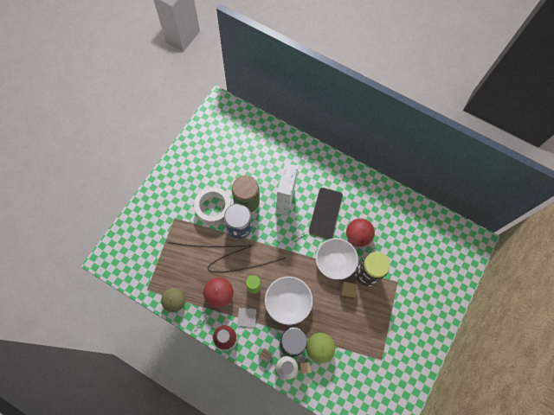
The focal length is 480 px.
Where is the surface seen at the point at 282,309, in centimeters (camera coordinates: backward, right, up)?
(-132.8, 1.6, -28.2)

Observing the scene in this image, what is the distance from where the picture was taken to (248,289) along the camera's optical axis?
1296mm

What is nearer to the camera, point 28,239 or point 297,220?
point 297,220

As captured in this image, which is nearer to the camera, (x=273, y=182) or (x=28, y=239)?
(x=273, y=182)

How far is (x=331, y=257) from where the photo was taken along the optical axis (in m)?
1.380

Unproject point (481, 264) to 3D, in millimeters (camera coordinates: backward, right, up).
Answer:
(-1390, 595, -167)

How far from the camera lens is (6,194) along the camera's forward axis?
2319 millimetres

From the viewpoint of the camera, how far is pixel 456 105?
2549 mm

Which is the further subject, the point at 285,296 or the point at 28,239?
the point at 28,239

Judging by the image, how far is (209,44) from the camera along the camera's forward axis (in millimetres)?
2638

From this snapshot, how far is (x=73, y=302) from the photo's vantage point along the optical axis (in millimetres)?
2159

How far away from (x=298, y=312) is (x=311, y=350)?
0.391 feet

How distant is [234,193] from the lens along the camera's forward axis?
1306 mm

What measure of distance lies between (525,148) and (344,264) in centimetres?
162.5

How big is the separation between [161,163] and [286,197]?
439 mm

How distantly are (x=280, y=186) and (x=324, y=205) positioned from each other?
21.5cm

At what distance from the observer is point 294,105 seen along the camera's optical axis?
60.97 inches

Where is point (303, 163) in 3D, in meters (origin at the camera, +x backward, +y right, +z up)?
(-1.481, 0.082, 0.135)

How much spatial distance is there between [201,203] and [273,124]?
34.9 centimetres

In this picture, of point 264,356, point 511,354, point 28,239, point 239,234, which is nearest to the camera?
point 511,354

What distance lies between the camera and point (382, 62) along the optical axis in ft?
8.621

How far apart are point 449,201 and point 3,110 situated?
2.229 meters

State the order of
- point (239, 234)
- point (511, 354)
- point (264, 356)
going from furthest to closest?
point (239, 234)
point (264, 356)
point (511, 354)
